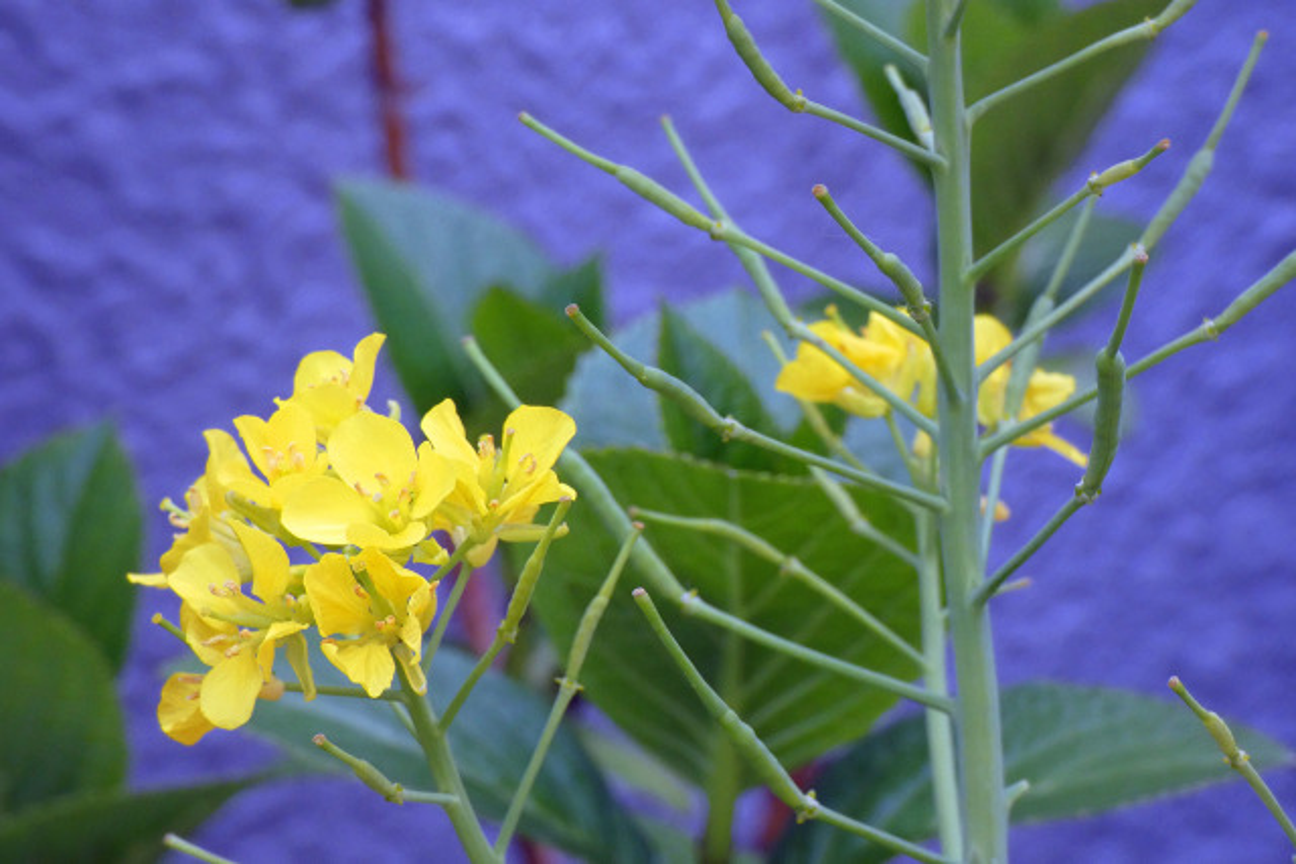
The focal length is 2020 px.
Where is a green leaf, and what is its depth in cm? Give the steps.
Position in the image: (742, 591)
Edge pixels: (547, 567), (912, 664)
Span in the image = sqrt((912 - 547)^2 + (664 - 567)^2) = 378 px
Physical span: about 4.3 cm
Depth = focal length * physical span / span in the image = 2020 * 4.3 / 378 = 23.0 cm
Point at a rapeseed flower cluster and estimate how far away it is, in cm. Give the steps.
Position in the image: (337, 537)
Edge pixels: (158, 707), (547, 407)
Span in the image = sqrt((547 - 158)^2 + (707 - 407)^2) = 491 px
Physical span: about 4.0 cm
Depth = focal length * physical span / span in the image = 2020 * 4.0 / 491 = 16.5 cm
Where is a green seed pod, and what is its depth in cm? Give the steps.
Position in the image: (1104, 421)
Edge pixels: (1092, 498), (1116, 353)
Span in the image = sqrt((1116 - 1092)^2 + (498 - 353)^2) = 147 px
Physical span: about 1.1 cm
Depth = focal length * physical span / span in the image = 2020 * 1.1 / 147 = 15.1 cm
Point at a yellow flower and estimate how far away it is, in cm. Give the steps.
Position in the image: (241, 622)
Edge pixels: (237, 523), (244, 723)
Span in the image = sqrt((244 - 237)^2 + (723 - 523)^2) = 200 px
Physical span: about 1.6 cm
Depth = focal length * physical span / span in the image = 2020 * 1.6 / 200 = 16.2 cm
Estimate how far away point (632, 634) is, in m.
0.233
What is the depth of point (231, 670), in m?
0.158
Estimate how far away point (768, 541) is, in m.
0.218
